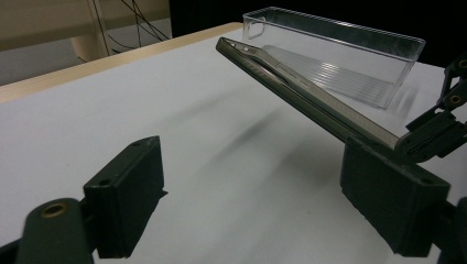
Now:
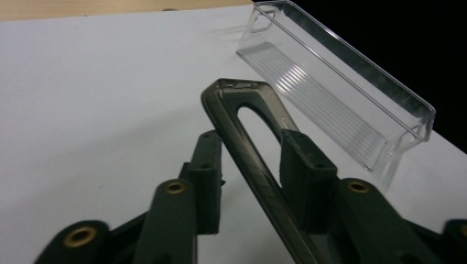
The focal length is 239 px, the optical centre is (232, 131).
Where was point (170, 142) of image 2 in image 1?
[205, 120]
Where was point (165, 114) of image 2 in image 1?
[198, 106]
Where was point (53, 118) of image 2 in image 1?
[125, 121]
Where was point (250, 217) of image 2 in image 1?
[279, 154]
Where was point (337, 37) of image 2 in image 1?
[320, 19]
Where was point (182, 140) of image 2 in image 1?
[214, 118]
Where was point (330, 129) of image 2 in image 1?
[338, 88]
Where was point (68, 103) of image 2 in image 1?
[132, 112]
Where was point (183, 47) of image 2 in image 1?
[202, 66]
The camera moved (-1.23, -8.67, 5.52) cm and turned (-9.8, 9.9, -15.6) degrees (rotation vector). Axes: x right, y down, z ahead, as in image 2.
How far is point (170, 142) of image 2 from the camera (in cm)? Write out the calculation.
Same point in image 1: (205, 120)
Lens distortion: small
With the camera's turn undone = (205, 120) rotated by (9.8, -9.9, 15.6) degrees = (171, 64)
Shift in y = 64 - 142 = -78 px
Pixels from centre = 64 - 131 = -67 px
Depth = (focal length * move down - pixels from centre * move ahead) / shift = (239 * (-8.67) - (-67) * 5.52) / (-78) = (-2072.13 - (-369.84)) / (-78) = -1702.29 / (-78) = 21.8 cm
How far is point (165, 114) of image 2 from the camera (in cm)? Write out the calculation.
Same point in image 1: (198, 106)
Lens distortion: small
With the camera's turn undone = (198, 106) rotated by (9.8, -9.9, 15.6) degrees = (167, 47)
Shift in y = 47 - 114 = -67 px
Pixels from centre = 47 - 131 = -84 px
Depth = (focal length * move down - pixels from centre * move ahead) / shift = (239 * (-8.67) - (-84) * 5.52) / (-67) = (-2072.13 - (-463.68)) / (-67) = -1608.45 / (-67) = 24.0 cm
